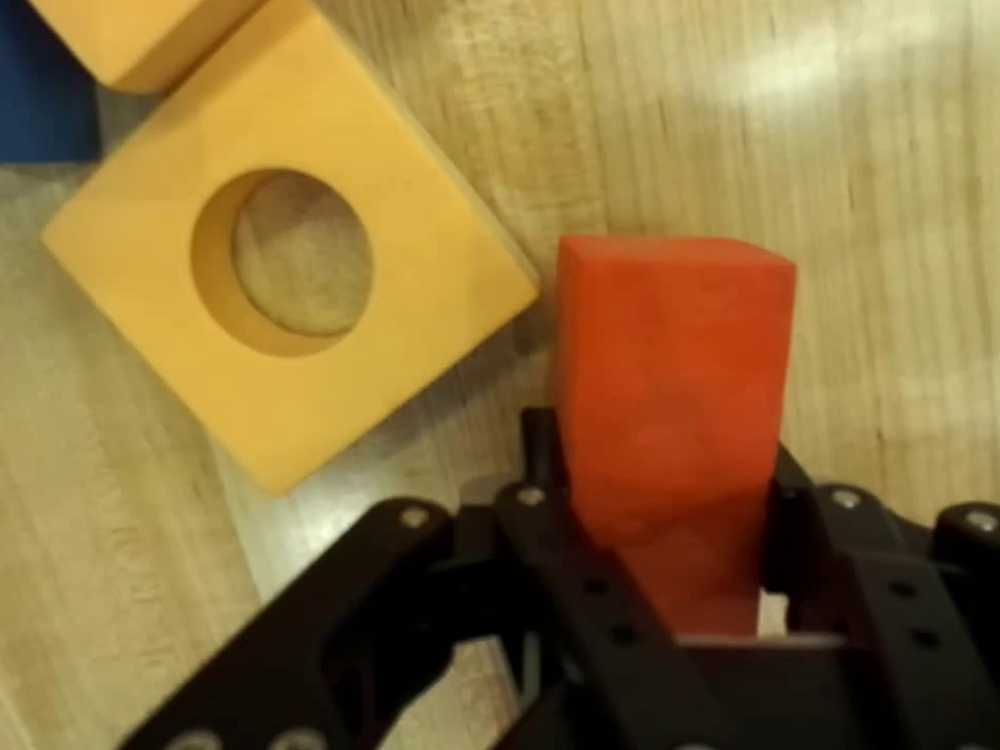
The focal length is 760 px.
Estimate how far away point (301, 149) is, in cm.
14.8
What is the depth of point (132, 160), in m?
0.15
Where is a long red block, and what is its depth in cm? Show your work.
Pixel: (677, 305)
Endpoints: (561, 432), (777, 437)
Span in the image = sqrt((777 - 561)^2 + (437 - 432)^2) = 216 px
Actual span ≈ 3.8 cm
Distance from the camera = focal length * actual span / span in the image = 760 * 3.8 / 216 = 13.4 cm
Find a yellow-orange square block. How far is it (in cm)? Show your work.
Pixel: (283, 105)
Endpoints: (163, 105), (414, 393)
Span in the image = sqrt((414 - 163)^2 + (393 - 105)^2) = 382 px
Actual span ≈ 7.4 cm
Distance from the camera = focal length * actual span / span in the image = 760 * 7.4 / 382 = 14.7 cm
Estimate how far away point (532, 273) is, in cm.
15.9
